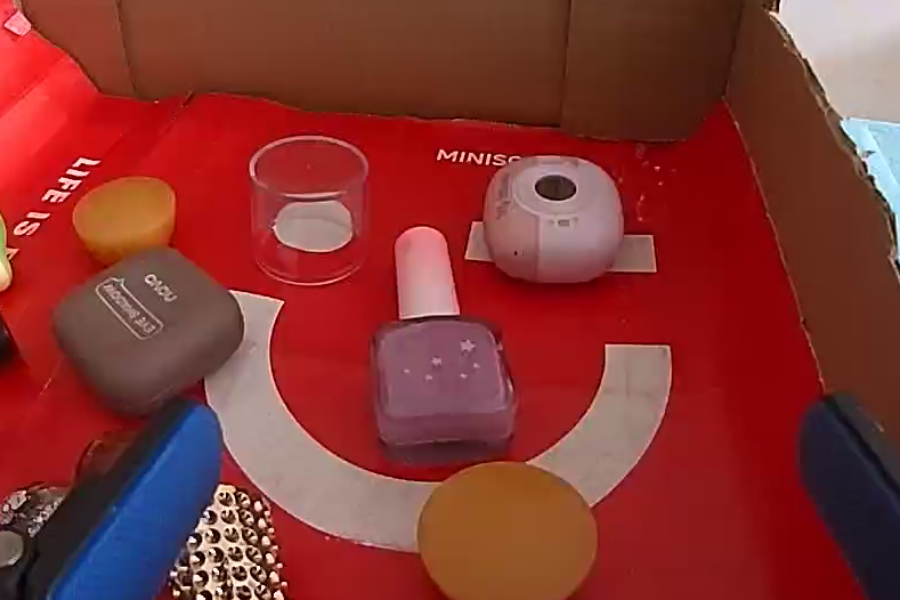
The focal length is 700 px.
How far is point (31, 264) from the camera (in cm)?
21.0
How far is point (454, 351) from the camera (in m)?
0.171
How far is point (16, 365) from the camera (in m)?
0.172
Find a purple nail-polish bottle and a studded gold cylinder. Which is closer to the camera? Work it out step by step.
Purple nail-polish bottle: at (445, 399), depth ≈ 16.0 cm
Studded gold cylinder: at (229, 590), depth ≈ 11.1 cm
Compare the depths: 11.1 < 16.0
Closer: studded gold cylinder
